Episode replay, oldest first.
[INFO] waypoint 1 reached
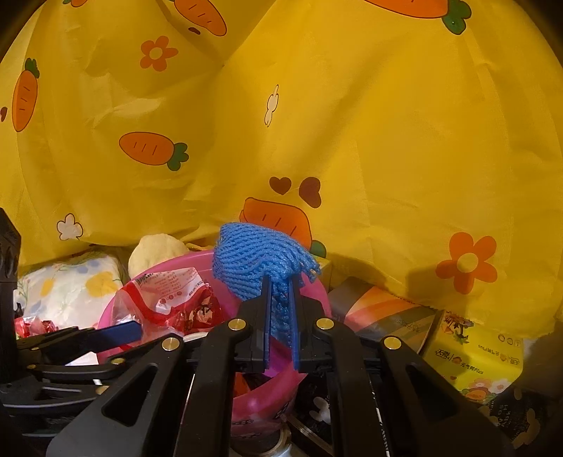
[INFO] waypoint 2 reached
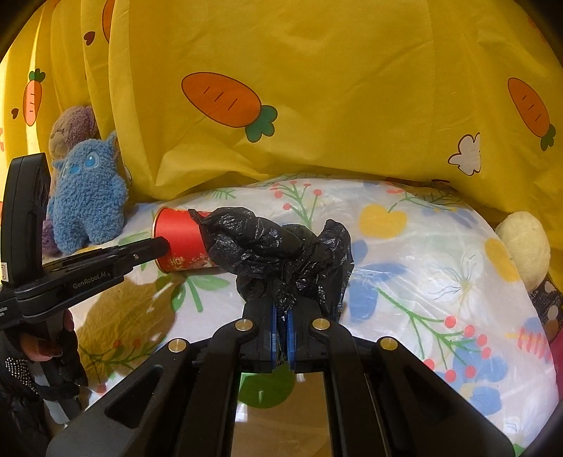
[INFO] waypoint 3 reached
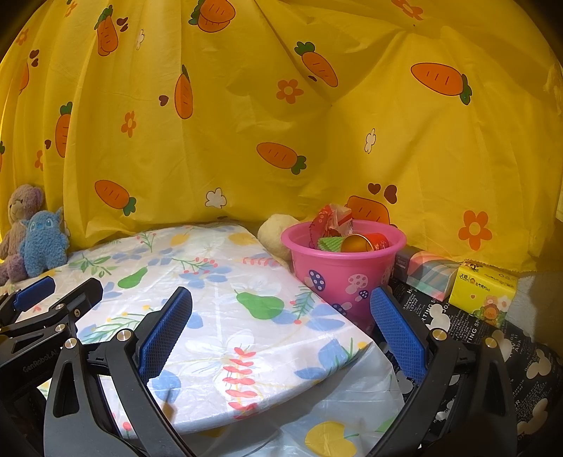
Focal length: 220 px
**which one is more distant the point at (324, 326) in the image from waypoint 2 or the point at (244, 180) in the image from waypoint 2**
The point at (244, 180) in the image from waypoint 2.

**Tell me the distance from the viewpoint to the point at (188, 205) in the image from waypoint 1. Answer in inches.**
19.9 inches.

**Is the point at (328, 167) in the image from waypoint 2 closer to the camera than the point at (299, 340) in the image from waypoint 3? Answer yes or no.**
No.

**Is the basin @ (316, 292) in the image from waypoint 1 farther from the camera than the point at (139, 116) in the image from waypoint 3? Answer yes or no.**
No.

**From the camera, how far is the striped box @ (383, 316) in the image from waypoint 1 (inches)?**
9.3 inches.

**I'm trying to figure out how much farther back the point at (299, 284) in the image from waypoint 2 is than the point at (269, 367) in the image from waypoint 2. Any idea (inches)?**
2.1 inches.

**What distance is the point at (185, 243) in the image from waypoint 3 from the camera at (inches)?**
21.3 inches.

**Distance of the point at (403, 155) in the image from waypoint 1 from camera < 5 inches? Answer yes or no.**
No.

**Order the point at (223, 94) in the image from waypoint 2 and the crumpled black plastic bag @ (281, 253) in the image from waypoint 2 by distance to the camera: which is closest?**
The crumpled black plastic bag @ (281, 253) in the image from waypoint 2.

